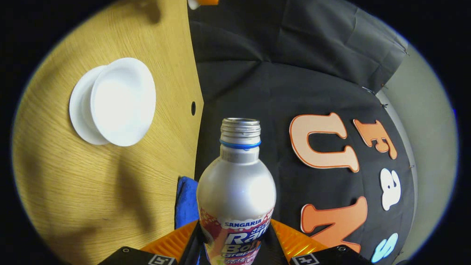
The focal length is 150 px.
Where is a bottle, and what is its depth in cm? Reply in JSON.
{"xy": [236, 185], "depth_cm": 8.9}
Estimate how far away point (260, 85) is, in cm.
62.6
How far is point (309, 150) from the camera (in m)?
0.47
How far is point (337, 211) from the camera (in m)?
0.35
